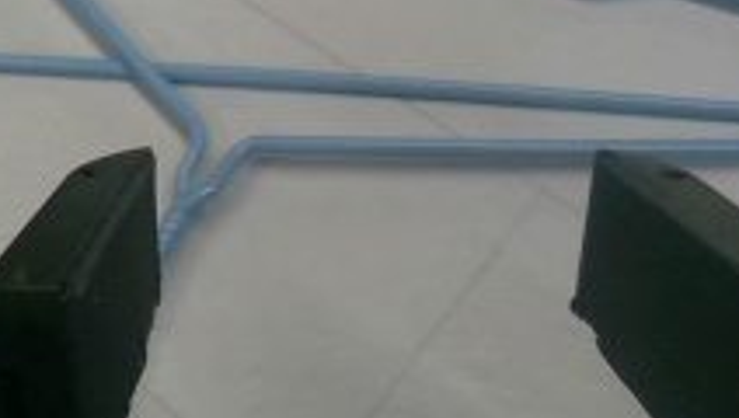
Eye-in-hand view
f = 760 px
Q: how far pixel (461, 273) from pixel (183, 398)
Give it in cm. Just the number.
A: 6.7
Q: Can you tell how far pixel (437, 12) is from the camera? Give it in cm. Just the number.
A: 20.2
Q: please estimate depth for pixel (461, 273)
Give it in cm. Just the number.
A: 17.5
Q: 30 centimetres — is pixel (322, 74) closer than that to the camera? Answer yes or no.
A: yes
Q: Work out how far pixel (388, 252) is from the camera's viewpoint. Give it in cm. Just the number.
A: 17.6
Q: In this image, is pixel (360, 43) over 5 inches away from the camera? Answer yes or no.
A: yes
